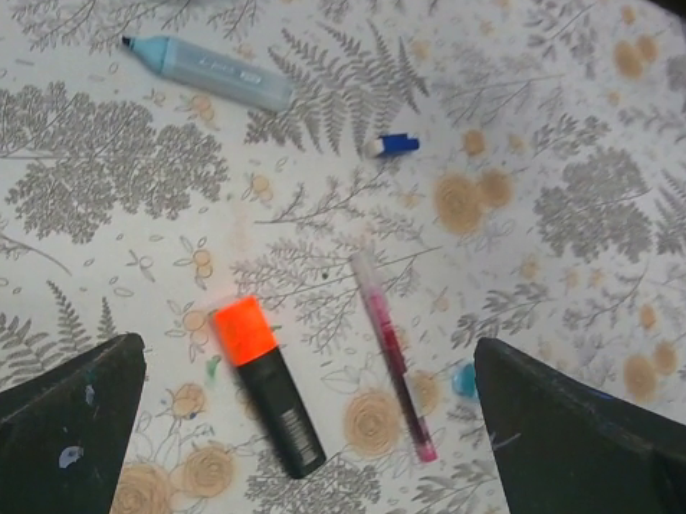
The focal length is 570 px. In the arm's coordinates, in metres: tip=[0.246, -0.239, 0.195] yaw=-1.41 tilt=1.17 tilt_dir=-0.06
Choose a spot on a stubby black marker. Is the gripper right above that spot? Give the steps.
Stubby black marker: pixel (276, 402)
Where the gripper would land: (164, 386)
Offset right in the picture ≈ 0.059 m
Offset up in the picture ≈ -0.007 m
Picture right, in the arm's axes = (cos(yaw), sin(yaw)) = (cos(-1.41), sin(-1.41)) = (0.160, -0.987)
Picture up, in the arm's axes = (-sin(yaw), cos(yaw)) = (0.987, 0.160)
Move = offset right * picture right + offset up * picture up = 0.059 * (0.160, -0.987) + (-0.007) * (0.987, 0.160) = (0.003, -0.059) m
Goal = tip + move = (0.246, -0.239) + (0.003, -0.059) = (0.249, -0.298) m
Distance to move = sqrt(0.003^2 + (-0.059)^2) = 0.059 m
Lined up (within 0.02 m)? 0.059 >= 0.02, so no
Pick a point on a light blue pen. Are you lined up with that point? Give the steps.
Light blue pen: pixel (207, 65)
Where the gripper would land: (164, 386)
Offset right in the picture ≈ 0.008 m
Offset up in the picture ≈ 0.186 m
Picture right, in the arm's axes = (cos(yaw), sin(yaw)) = (cos(-1.41), sin(-1.41)) = (0.160, -0.987)
Picture up, in the arm's axes = (-sin(yaw), cos(yaw)) = (0.987, 0.160)
Move = offset right * picture right + offset up * picture up = 0.008 * (0.160, -0.987) + 0.186 * (0.987, 0.160) = (0.185, 0.022) m
Goal = tip + move = (0.246, -0.239) + (0.185, 0.022) = (0.431, -0.217) m
Distance to move = sqrt(0.185^2 + 0.022^2) = 0.186 m
Lined up (within 0.02 m)? 0.186 >= 0.02, so no
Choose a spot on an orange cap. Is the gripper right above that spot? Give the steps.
Orange cap: pixel (245, 330)
Where the gripper would land: (164, 386)
Offset right in the picture ≈ 0.038 m
Offset up in the picture ≈ 0.031 m
Picture right, in the arm's axes = (cos(yaw), sin(yaw)) = (cos(-1.41), sin(-1.41)) = (0.160, -0.987)
Picture up, in the arm's axes = (-sin(yaw), cos(yaw)) = (0.987, 0.160)
Move = offset right * picture right + offset up * picture up = 0.038 * (0.160, -0.987) + 0.031 * (0.987, 0.160) = (0.037, -0.033) m
Goal = tip + move = (0.246, -0.239) + (0.037, -0.033) = (0.283, -0.272) m
Distance to move = sqrt(0.037^2 + (-0.033)^2) = 0.050 m
Lined up (within 0.02 m)? 0.050 >= 0.02, so no
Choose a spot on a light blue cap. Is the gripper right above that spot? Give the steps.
Light blue cap: pixel (463, 382)
Where the gripper would land: (164, 386)
Offset right in the picture ≈ 0.197 m
Offset up in the picture ≈ 0.009 m
Picture right, in the arm's axes = (cos(yaw), sin(yaw)) = (cos(-1.41), sin(-1.41)) = (0.160, -0.987)
Picture up, in the arm's axes = (-sin(yaw), cos(yaw)) = (0.987, 0.160)
Move = offset right * picture right + offset up * picture up = 0.197 * (0.160, -0.987) + 0.009 * (0.987, 0.160) = (0.040, -0.193) m
Goal = tip + move = (0.246, -0.239) + (0.040, -0.193) = (0.286, -0.432) m
Distance to move = sqrt(0.040^2 + (-0.193)^2) = 0.197 m
Lined up (within 0.02 m)? 0.197 >= 0.02, so no
